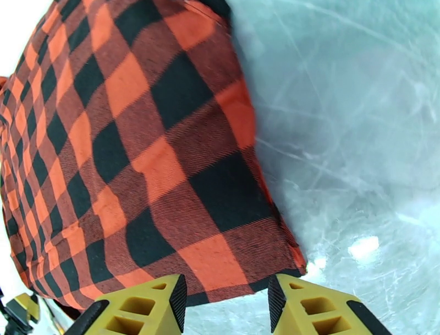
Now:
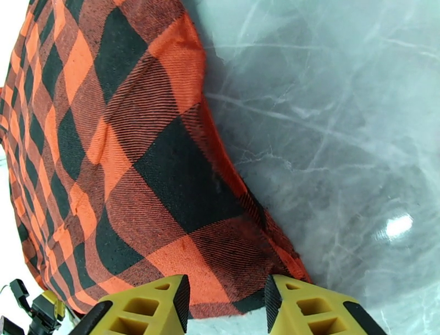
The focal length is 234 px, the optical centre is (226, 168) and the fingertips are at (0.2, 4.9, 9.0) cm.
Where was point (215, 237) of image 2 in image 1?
[243, 235]
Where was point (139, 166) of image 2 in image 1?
[194, 180]
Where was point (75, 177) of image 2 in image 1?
[108, 180]
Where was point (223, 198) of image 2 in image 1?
[258, 207]
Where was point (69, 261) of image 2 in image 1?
[78, 257]
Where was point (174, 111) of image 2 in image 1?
[233, 145]
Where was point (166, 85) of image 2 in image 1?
[228, 127]
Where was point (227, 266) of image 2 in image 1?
[250, 256]
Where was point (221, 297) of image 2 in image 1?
[240, 281]
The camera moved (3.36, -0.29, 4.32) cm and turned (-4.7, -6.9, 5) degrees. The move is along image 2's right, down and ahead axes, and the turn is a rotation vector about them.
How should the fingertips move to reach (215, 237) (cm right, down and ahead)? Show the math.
In image 1: (243, 235)
Lens distortion: small
Without the rotation = (243, 235) rotated by (4.7, 6.9, -5) degrees = (276, 213)
Disparity in x = 276 - 215 = 61 px
Pixels from centre = 276 - 226 = 50 px
Depth = (focal length · move right - pixels from centre · move ahead) / disparity = (234 · 3.36 - 50 · 4.32) / 61 = (786.24 - 216) / 61 = 570.24 / 61 = 9.3 cm
Right of the camera = (x - centre x) · depth / focal length = (215 - 226) · 9.3 / 234 = -0.4 cm
Down from the camera = (y - centre y) · depth / focal length = (237 - 168) · 9.3 / 234 = 2.7 cm
From the fingertips = (right, down, depth) - fingertips = (-0.4, 2.7, 9.3) - (0.2, 4.9, 9.0) = (-0.6, -2.2, 0.3) cm
Is that point where the fingertips would close? maybe
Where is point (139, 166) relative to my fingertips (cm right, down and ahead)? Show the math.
In image 1: (194, 180)
Lens distortion: small
Without the rotation = (194, 180) rotated by (4.7, 6.9, -5) degrees = (223, 162)
Disparity in x = 223 - 139 = 84 px
Pixels from centre = 223 - 226 = -3 px
Depth = (focal length · move right - pixels from centre · move ahead) / disparity = (234 · 3.36 - (-3) · 4.32) / 84 = (786.24 - (-12.96)) / 84 = 799.2 / 84 = 9.5 cm
Right of the camera ≈ -3.7 cm
Down from the camera ≈ -0.1 cm
From the fingertips = (right, down, depth) - fingertips = (-3.7, -0.1, 9.5) - (0.2, 4.9, 9.0) = (-3.9, -5.0, 0.5) cm
Is that point where the fingertips would close? no
